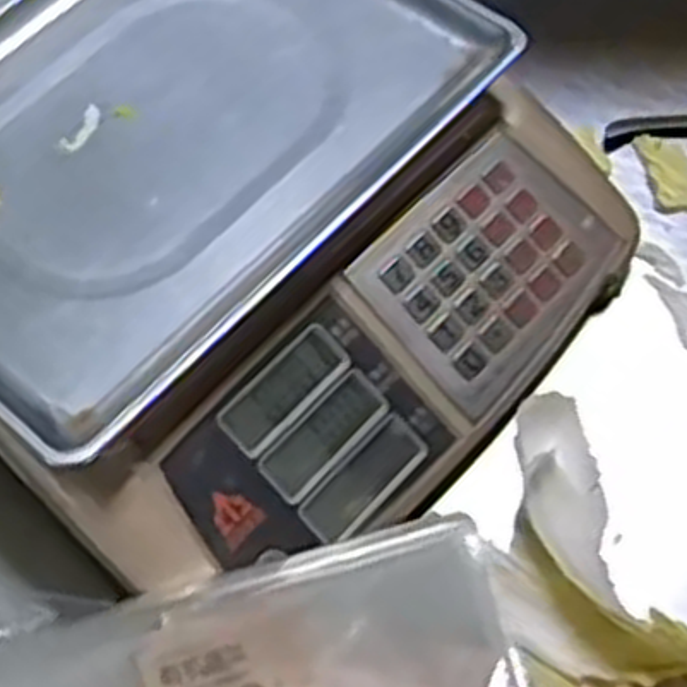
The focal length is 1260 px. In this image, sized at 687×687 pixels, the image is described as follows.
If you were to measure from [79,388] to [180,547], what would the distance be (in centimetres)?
8.7

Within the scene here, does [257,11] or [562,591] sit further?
[257,11]

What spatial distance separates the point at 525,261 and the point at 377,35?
0.145m

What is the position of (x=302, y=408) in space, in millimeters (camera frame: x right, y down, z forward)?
(-21, 32, 620)

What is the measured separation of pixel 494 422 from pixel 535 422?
25mm

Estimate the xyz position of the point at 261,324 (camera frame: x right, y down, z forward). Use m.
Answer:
(-0.040, -0.009, 0.614)

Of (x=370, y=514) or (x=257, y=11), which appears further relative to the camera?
(x=257, y=11)

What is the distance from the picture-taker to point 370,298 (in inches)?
25.06

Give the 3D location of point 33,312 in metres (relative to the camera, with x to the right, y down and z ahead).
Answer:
(-0.147, -0.015, 0.590)

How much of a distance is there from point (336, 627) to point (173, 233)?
0.686 feet

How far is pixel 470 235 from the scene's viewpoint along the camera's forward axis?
2.175 feet

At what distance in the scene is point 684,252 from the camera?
0.728m

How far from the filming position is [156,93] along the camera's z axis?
2.209 ft

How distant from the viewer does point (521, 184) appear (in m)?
0.682

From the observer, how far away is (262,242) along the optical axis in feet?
2.034

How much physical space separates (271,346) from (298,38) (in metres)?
0.179

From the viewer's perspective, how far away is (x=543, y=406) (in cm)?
66.4

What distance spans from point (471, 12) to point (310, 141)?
11.6 cm

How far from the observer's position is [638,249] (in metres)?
0.737

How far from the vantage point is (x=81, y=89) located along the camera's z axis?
67.2 cm
